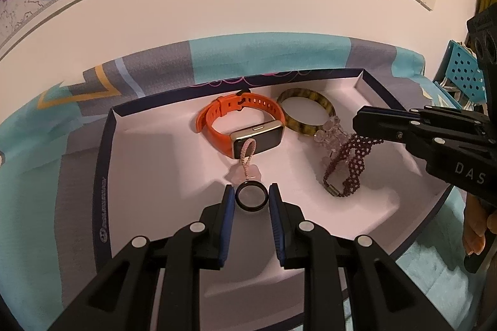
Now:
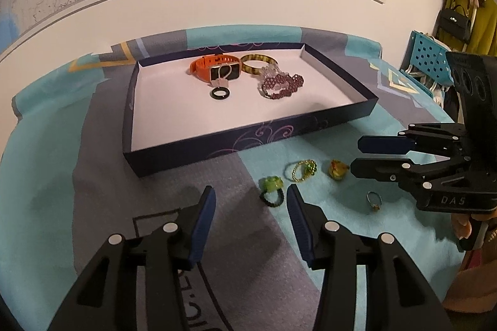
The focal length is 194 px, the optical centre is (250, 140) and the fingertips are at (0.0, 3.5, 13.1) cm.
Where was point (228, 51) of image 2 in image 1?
[258, 85]
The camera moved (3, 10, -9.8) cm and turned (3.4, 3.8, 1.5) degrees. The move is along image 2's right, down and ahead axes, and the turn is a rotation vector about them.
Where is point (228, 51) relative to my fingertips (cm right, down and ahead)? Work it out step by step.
Same point in image 1: (258, 85)
Lens distortion: too large to triangulate
Depth by eye ≈ 28.9 cm
Right of the camera ≈ -3.6 cm
Down from the camera ≈ -14.5 cm
From the fingertips = (right, down, depth) - fingertips = (-3.6, -14.5, 28.9) - (0.0, 3.5, 13.1) = (-3.6, -18.0, 15.8) cm
Would the fingertips close on that exact spot? no
